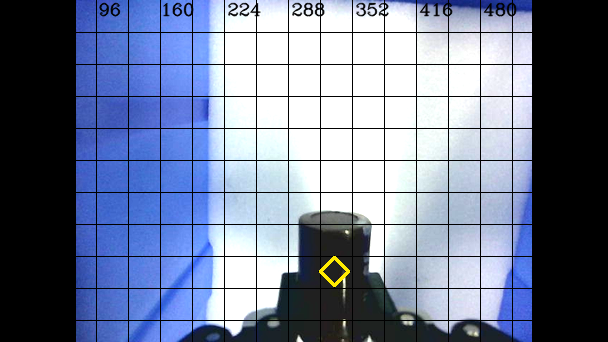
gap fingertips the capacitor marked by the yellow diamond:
46 mm.
